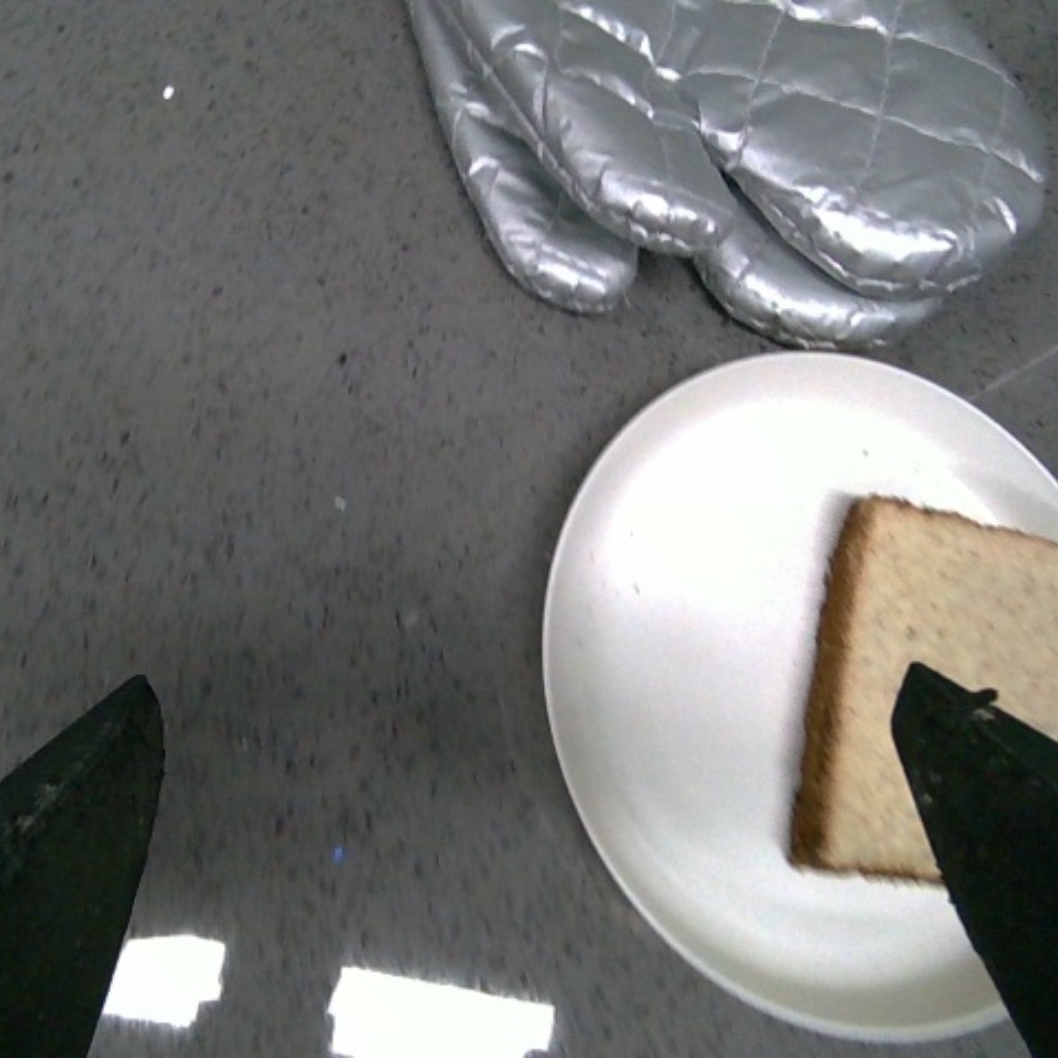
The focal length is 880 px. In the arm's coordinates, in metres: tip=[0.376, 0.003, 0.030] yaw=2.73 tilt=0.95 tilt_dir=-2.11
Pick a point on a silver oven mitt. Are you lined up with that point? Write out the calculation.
Silver oven mitt: at (869, 133)
Where the gripper would land if lowered vertically: (377, 820)
Error right in the picture ≈ 0.129 m
Error up in the picture ≈ 0.190 m
Picture right, in the arm's axes = (cos(yaw), sin(yaw)) = (cos(2.73), sin(2.73)) = (-0.916, 0.400)
Picture up, in the arm's axes = (-sin(yaw), cos(yaw)) = (-0.400, -0.916)
Move = error right × picture right + error up × picture up = 0.129 × (-0.916, 0.400) + 0.190 × (-0.400, -0.916) = (-0.194, -0.122) m
Target = tip + move = (0.376, 0.003) + (-0.194, -0.122) = (0.182, -0.119) m
Distance to move = √((-0.194)² + (-0.122)²) = 0.229 m
Lined up (within 0.02 m)? 0.229 ≥ 0.02, so no
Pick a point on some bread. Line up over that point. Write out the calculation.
Bread: at (1032, 618)
Where the gripper would land if lowered vertically: (377, 820)
Error right in the picture ≈ 0.181 m
Error up in the picture ≈ 0.057 m
Picture right, in the arm's axes = (cos(yaw), sin(yaw)) = (cos(2.73), sin(2.73)) = (-0.916, 0.400)
Picture up, in the arm's axes = (-sin(yaw), cos(yaw)) = (-0.400, -0.916)
Move = error right × picture right + error up × picture up = 0.181 × (-0.916, 0.400) + 0.057 × (-0.400, -0.916) = (-0.189, 0.020) m
Target = tip + move = (0.376, 0.003) + (-0.189, 0.020) = (0.187, 0.023) m
Distance to move = √((-0.189)² + 0.020²) = 0.190 m
Already lined up (within 0.02 m)? 0.190 ≥ 0.02, so no
